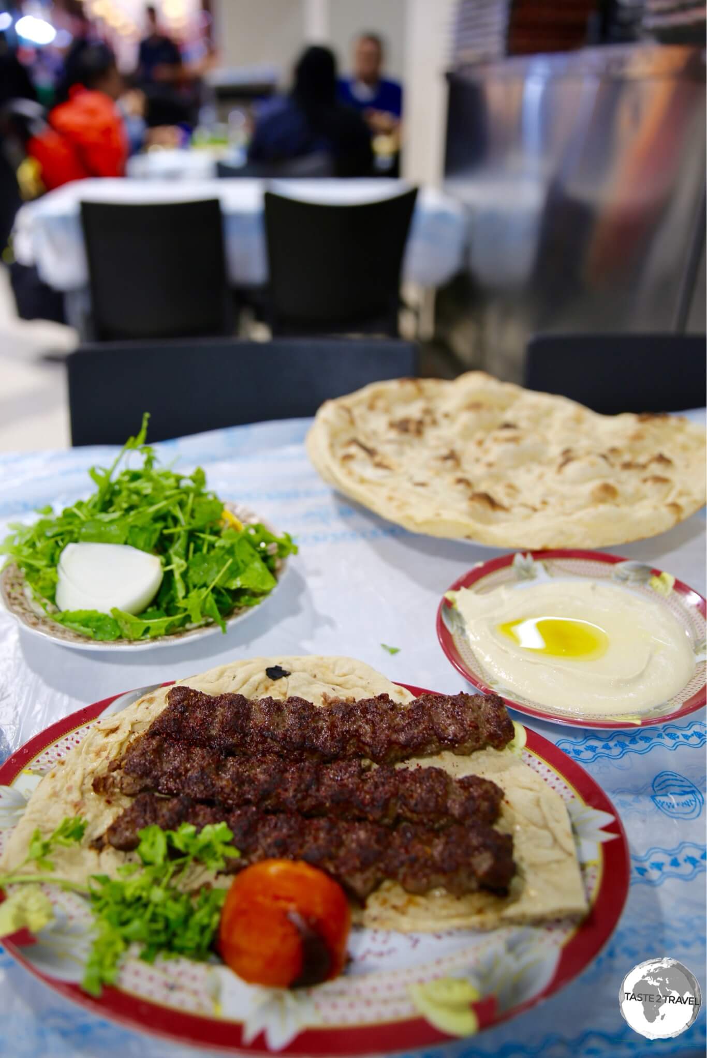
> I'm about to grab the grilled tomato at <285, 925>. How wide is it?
5.7 centimeters
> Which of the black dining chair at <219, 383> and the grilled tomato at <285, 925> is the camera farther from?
The black dining chair
